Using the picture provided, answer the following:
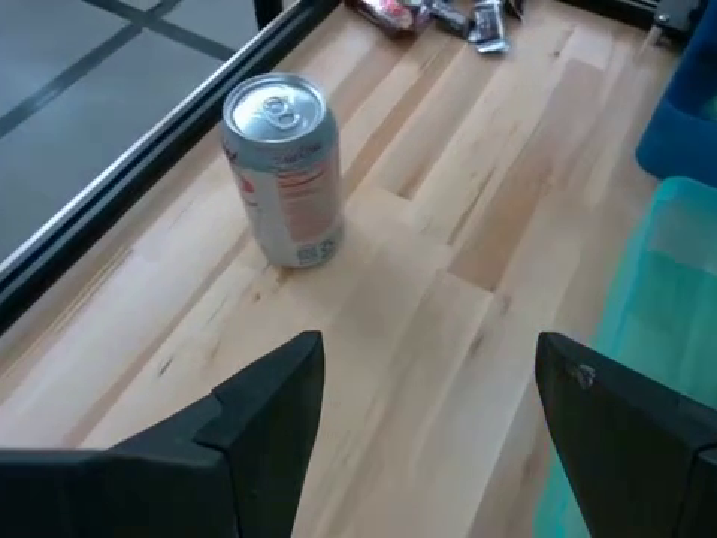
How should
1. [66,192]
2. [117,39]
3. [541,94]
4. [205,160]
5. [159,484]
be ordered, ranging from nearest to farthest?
[159,484]
[205,160]
[541,94]
[66,192]
[117,39]

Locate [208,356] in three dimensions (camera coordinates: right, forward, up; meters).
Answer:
(-0.097, 0.322, -0.057)

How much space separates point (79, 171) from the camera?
5.109ft

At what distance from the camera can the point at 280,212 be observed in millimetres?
291

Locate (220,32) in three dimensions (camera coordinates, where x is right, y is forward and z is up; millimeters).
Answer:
(-532, 1914, 918)

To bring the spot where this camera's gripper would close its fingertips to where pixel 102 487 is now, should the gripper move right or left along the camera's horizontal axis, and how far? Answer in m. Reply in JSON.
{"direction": "left", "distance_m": 0.036}

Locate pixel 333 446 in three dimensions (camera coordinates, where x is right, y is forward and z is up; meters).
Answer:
(-0.014, 0.292, -0.107)

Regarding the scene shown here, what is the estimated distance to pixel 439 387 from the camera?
12.14 inches

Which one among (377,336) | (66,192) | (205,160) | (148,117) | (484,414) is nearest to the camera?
(484,414)

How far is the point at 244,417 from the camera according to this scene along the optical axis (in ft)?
0.218

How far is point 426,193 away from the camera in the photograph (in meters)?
0.388

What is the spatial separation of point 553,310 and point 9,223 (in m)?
1.606

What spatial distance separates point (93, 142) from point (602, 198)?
165.9 centimetres

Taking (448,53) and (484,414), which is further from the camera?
(448,53)

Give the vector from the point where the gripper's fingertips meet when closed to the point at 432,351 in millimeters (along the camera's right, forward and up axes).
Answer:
(32, 212, -35)

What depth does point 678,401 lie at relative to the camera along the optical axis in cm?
7.0

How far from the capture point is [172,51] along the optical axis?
73.01 inches

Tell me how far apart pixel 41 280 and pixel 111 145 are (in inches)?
56.93

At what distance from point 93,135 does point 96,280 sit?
4.986 feet

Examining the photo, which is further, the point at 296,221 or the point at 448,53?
the point at 448,53

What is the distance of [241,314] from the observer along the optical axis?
338 mm

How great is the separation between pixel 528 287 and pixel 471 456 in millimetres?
127

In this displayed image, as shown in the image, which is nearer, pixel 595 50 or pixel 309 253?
pixel 309 253

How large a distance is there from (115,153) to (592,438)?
5.784 ft

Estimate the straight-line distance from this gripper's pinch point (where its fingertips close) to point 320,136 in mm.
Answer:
182

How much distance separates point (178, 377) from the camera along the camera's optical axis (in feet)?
1.036

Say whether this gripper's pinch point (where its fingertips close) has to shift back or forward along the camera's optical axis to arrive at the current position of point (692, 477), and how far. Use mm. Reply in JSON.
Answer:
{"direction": "back", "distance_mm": 51}
